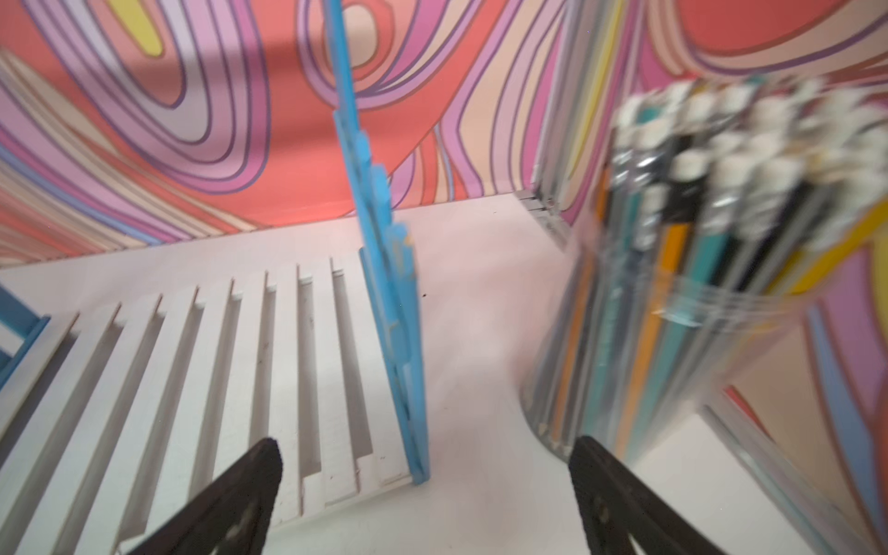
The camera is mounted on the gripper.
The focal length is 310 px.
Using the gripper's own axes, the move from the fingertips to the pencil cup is 84 millimeters to the right, 16 millimeters up and 38 millimeters forward.
